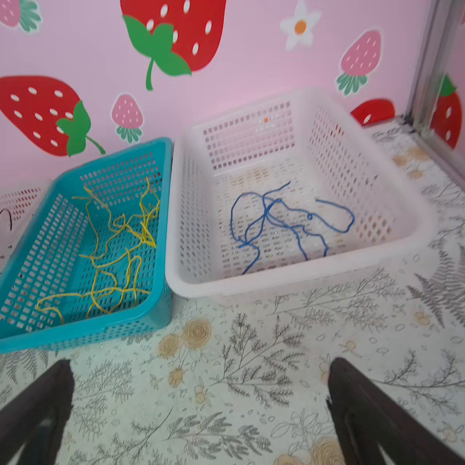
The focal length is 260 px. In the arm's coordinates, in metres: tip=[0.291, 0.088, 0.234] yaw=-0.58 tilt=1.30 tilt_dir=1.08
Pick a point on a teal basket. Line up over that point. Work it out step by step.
Teal basket: pixel (46, 268)
Spot straight below the gripper: (271, 463)
Gap right in the image ~ -0.322 m
Gap up in the image ~ 0.243 m
Image right, in the arm's axes = (cos(yaw), sin(yaw)) = (cos(-0.58), sin(-0.58)) = (0.836, -0.548)
Image up, in the arm's axes = (-sin(yaw), cos(yaw)) = (0.548, 0.836)
Move = gap right * image right + gap up * image up = -0.322 * (0.836, -0.548) + 0.243 * (0.548, 0.836) = (-0.136, 0.380) m
Target = tip + move = (0.291, 0.088) + (-0.136, 0.380) = (0.155, 0.468) m
Distance to move = sqrt((-0.136)**2 + 0.380**2) = 0.404 m
Lined up before moving (within 0.02 m)? 0.404 >= 0.02, so no
